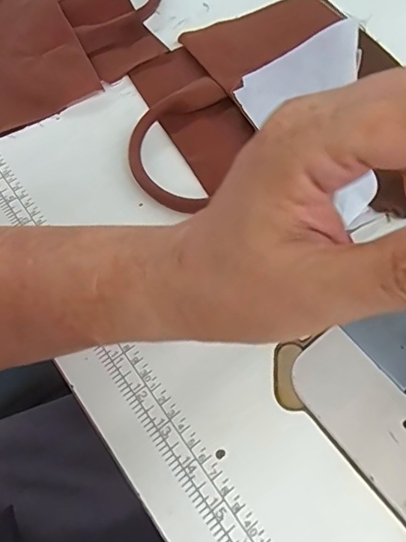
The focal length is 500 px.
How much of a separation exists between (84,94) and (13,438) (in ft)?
0.98

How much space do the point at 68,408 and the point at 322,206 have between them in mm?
349

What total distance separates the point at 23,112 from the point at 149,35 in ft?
0.48

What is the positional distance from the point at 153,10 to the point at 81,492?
0.44 m

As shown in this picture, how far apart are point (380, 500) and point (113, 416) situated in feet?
0.51

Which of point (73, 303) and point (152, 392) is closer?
point (73, 303)

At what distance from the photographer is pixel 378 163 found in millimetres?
142

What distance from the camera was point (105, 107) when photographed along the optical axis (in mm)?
416

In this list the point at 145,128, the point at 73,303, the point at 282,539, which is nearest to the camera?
the point at 73,303

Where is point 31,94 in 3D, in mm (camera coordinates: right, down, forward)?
(-154, -158, 413)

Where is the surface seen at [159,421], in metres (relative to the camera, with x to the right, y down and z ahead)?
(-0.028, 0.087, 0.314)

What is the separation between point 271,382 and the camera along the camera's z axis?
0.33 meters

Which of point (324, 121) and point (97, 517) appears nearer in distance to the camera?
point (324, 121)

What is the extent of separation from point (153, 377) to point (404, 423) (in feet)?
0.50

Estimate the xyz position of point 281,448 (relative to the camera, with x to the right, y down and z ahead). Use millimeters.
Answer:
(44, 99, 310)

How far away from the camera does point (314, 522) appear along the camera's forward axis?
11.65 inches

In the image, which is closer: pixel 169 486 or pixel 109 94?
pixel 169 486

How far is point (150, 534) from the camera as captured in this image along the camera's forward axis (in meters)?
0.41

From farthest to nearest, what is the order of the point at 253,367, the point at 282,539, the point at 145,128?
1. the point at 145,128
2. the point at 253,367
3. the point at 282,539

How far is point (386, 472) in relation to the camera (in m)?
0.31

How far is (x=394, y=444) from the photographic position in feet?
1.03

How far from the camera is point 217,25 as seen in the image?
18.01 inches

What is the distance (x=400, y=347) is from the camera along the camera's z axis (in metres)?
0.34
